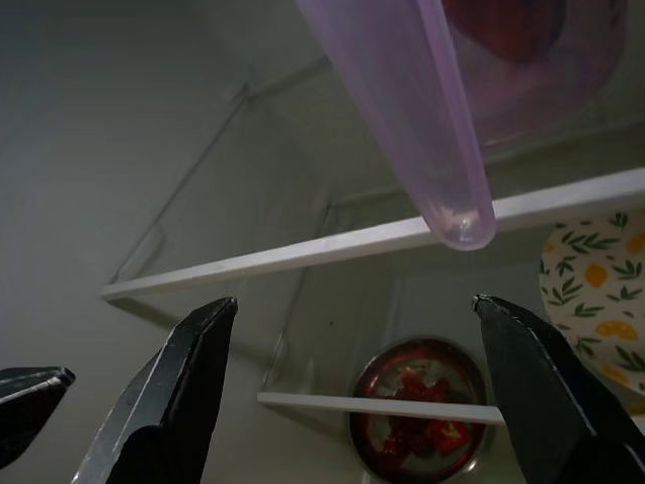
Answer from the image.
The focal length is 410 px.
Compared with pixel (561, 458), pixel (439, 467) is farther from the lens by 361mm.
Looking through the camera, pixel (178, 329) is about 87mm away.
The range from the camera to pixel (276, 55) is 425mm.
Pixel (561, 458) lies at a distance from pixel (276, 55) of about 434mm.
The distance from pixel (322, 388) to pixel (592, 411) is 424mm.
Measured from the camera, pixel (592, 411) is 67mm away.
The estimated depth of pixel (322, 388) from the camera is 465mm.
The camera is separated from pixel (326, 460) by 455mm.
